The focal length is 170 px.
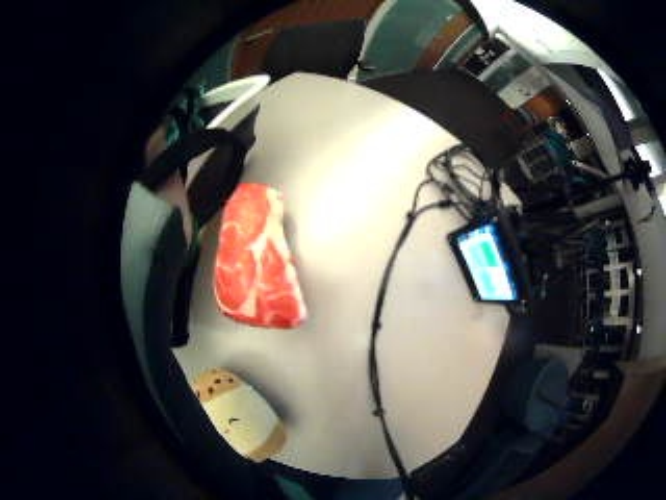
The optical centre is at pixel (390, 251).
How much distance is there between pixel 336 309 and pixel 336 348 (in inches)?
1.98

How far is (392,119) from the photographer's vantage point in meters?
0.28

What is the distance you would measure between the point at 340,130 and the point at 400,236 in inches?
8.41

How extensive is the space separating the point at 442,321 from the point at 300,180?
0.940 ft

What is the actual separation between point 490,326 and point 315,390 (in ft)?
1.00

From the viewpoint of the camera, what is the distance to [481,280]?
0.730ft

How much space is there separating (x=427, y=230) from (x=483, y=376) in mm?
302

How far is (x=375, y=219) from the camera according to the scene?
0.23m

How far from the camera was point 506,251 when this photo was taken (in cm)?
16.5

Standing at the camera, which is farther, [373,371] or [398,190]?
[398,190]

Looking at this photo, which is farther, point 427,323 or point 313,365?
point 427,323

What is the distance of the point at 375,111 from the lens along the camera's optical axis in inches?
10.77

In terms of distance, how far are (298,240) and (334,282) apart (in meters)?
0.07

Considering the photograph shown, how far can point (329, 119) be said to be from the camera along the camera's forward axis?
23.5cm

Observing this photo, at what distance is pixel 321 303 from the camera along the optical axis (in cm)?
18.4

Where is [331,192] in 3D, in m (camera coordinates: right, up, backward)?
(-0.079, 0.080, -0.213)

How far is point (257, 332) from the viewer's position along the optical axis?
148 millimetres

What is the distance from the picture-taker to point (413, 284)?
0.23 meters

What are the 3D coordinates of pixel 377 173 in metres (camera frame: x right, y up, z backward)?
(-0.019, 0.119, -0.243)

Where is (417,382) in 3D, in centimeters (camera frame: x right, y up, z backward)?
(3.9, -19.1, -20.1)
